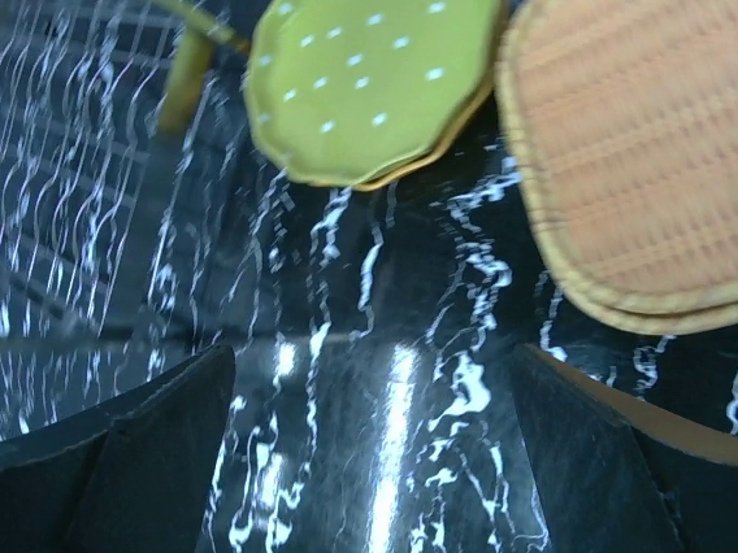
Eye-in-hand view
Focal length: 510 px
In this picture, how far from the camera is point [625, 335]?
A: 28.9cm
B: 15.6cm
A: 28.9cm
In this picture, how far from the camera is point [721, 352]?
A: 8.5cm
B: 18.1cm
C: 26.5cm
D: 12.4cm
C: 26.5cm
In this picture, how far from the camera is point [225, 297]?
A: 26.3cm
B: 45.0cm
B: 45.0cm
